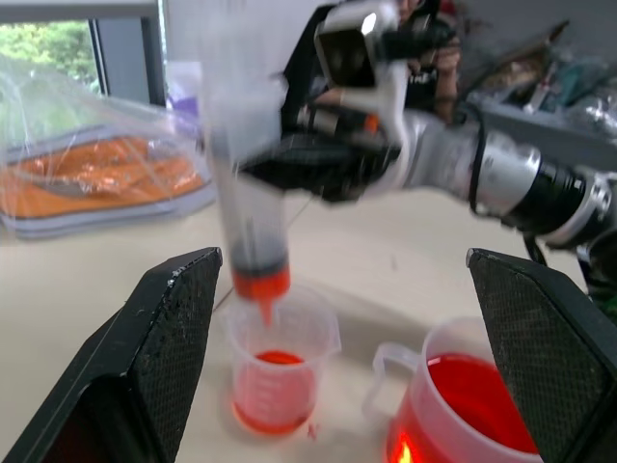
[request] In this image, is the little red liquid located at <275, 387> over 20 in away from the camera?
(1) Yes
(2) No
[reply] (2) No
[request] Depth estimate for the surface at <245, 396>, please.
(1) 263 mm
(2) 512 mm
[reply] (1) 263 mm
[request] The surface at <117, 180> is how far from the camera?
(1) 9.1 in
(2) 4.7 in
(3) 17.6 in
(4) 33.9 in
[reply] (3) 17.6 in
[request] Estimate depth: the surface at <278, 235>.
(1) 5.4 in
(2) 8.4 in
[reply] (2) 8.4 in
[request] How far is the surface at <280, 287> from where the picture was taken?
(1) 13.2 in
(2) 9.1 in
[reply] (2) 9.1 in
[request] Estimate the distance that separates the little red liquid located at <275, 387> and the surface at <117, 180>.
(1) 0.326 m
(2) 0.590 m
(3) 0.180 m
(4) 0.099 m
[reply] (1) 0.326 m
